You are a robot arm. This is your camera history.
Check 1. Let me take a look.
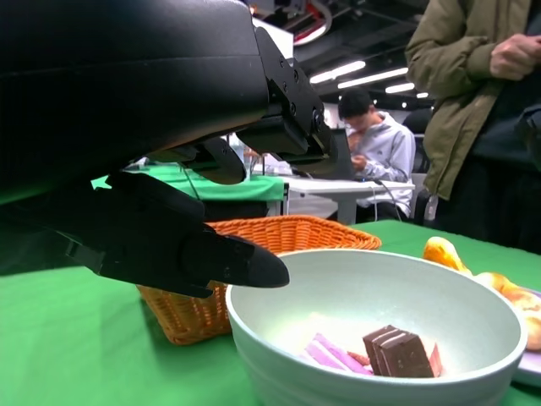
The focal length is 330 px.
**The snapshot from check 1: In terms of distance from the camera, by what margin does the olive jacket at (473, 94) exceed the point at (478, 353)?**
From the viewpoint, the olive jacket at (473, 94) is farther than the point at (478, 353) by approximately 0.51 m.

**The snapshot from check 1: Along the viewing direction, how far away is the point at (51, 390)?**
Measured from the camera, the point at (51, 390) is 0.26 m away.

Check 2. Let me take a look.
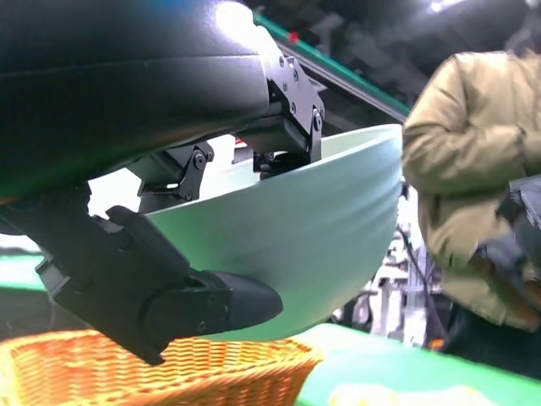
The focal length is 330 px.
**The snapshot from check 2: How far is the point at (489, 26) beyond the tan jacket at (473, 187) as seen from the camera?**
The distance from the camera to the point at (489, 26) exceeds that to the tan jacket at (473, 187) by 2.46 m.

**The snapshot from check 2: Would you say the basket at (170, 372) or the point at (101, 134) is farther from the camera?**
In terms of distance to the camera, between the basket at (170, 372) and the point at (101, 134) the larger belongs to the basket at (170, 372).

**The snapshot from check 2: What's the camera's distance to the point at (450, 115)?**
From the look of it, the point at (450, 115) is 0.79 m from the camera.

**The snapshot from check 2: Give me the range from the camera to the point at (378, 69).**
From the look of it, the point at (378, 69) is 3.92 m from the camera.

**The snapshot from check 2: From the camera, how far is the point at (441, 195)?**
Relative to the camera, the point at (441, 195) sits at a depth of 0.78 m.

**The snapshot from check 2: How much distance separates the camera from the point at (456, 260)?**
The z-distance from the camera to the point at (456, 260) is 0.71 m.

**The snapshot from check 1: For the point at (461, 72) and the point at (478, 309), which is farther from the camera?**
Of the point at (461, 72) and the point at (478, 309), the more remote from the camera is the point at (461, 72).

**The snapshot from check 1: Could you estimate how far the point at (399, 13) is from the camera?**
In camera coordinates, the point at (399, 13) has a depth of 4.58 m.

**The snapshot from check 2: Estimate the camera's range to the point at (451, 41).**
In camera coordinates, the point at (451, 41) has a depth of 3.40 m.

